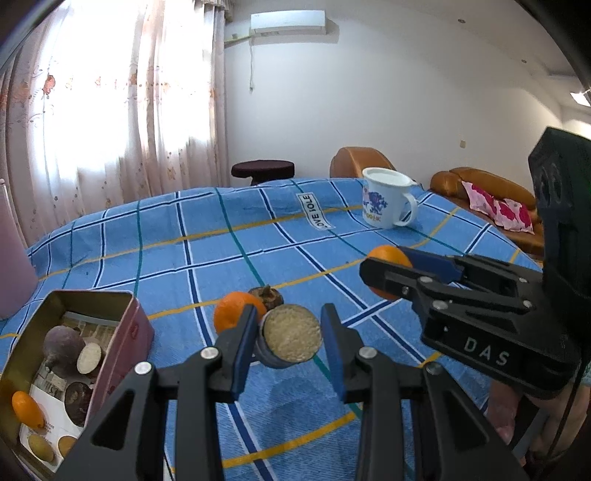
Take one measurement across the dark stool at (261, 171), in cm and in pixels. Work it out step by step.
True span ≈ 57.1 cm
Edge pixels: (232, 176), (294, 166)
Span in the image = √((294 − 232)² + (176 − 166)²) = 63 px
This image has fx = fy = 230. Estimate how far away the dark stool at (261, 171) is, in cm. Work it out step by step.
Distance from the camera = focal length × true span / span in the image = 230 × 57.1 / 63 = 208.5 cm
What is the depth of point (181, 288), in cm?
24.1
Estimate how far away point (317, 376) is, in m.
0.157
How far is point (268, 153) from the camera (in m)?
2.338
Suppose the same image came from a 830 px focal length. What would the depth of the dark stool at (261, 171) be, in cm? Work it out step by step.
Distance from the camera = focal length × true span / span in the image = 830 × 57.1 / 63 = 752.3 cm
